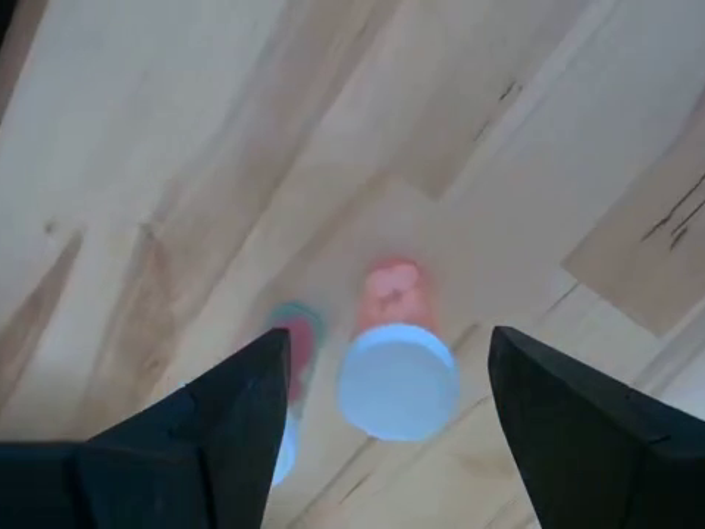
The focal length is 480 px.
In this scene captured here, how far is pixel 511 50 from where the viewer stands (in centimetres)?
13.7

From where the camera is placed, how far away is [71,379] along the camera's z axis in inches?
7.35

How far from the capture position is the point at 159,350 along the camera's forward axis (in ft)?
0.585

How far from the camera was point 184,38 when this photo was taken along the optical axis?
0.144 meters

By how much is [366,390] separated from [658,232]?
111 mm

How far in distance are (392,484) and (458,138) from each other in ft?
0.435

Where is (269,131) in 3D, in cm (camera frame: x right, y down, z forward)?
(-2.6, -4.2, 15.0)

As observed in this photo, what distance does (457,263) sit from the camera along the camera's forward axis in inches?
6.21

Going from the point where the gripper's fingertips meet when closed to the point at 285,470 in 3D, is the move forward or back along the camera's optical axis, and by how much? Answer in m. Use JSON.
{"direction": "forward", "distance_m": 0.030}

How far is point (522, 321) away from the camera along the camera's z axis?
0.162 meters

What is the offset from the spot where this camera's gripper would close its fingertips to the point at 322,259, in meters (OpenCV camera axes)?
(-0.019, -0.021, 0.052)

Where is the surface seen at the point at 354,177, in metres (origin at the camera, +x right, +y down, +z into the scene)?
(0.001, -0.028, 0.152)

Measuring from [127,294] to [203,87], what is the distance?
79mm

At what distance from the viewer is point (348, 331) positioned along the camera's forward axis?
169 mm

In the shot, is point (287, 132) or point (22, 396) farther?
point (22, 396)

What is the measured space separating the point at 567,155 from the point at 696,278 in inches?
2.33

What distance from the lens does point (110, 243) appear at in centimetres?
16.7

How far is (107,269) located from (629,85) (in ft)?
0.590

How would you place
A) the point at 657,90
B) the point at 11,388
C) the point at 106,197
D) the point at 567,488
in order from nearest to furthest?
1. the point at 567,488
2. the point at 657,90
3. the point at 106,197
4. the point at 11,388

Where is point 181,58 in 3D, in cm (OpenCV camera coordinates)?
(-5.3, -6.4, 14.6)

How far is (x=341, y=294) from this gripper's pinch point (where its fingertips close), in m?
0.058

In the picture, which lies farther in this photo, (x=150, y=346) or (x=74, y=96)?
(x=150, y=346)

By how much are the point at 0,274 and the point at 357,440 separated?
5.85 inches

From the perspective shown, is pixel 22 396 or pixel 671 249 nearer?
pixel 671 249

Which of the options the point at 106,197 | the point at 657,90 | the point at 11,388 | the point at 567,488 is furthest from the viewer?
the point at 11,388

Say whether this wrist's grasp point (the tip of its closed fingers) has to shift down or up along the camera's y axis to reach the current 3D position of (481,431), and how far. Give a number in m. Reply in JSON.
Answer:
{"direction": "down", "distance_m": 0.043}

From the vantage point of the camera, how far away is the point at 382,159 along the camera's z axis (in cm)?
15.0
